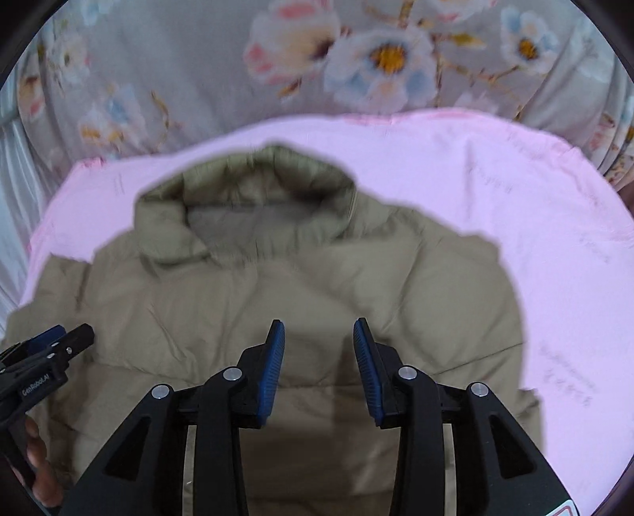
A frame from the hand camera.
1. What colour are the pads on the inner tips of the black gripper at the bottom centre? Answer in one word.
Blue
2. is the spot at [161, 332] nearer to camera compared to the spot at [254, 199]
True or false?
True.
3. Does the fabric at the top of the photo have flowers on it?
Yes, it has a floral pattern.
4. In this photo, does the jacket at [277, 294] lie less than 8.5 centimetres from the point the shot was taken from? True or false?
False.
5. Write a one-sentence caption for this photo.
A black gripper points towards an olive padded jacket laid on a pink cloth, with floral fabric behind it.
